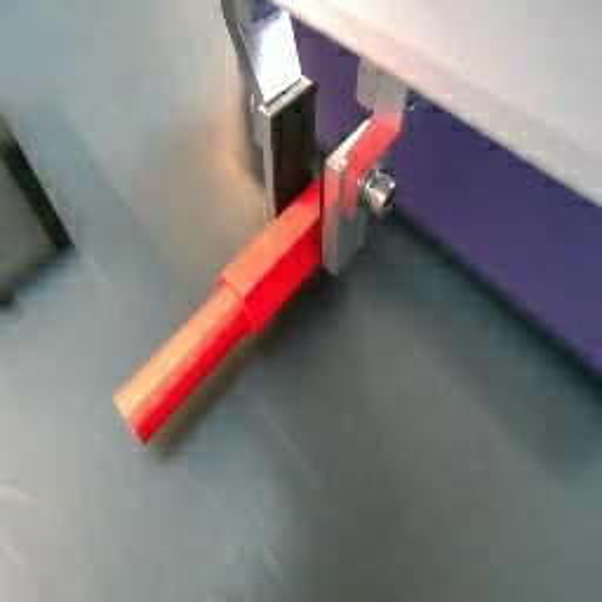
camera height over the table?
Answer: The camera is at 12.7 cm.
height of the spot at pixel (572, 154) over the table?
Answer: It's 8.9 cm up.
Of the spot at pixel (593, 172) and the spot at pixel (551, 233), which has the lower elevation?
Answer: The spot at pixel (551, 233) is lower.
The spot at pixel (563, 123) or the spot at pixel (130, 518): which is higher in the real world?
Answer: It's the spot at pixel (563, 123).
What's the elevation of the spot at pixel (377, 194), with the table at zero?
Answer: Its height is 4.5 cm.
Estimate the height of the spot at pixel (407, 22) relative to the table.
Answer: It's 9.3 cm up.
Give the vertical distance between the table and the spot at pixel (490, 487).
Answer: It's 0.0 cm up.
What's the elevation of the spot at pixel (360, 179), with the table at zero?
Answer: It's 4.8 cm up.
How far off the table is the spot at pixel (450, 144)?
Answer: Its height is 3.9 cm.
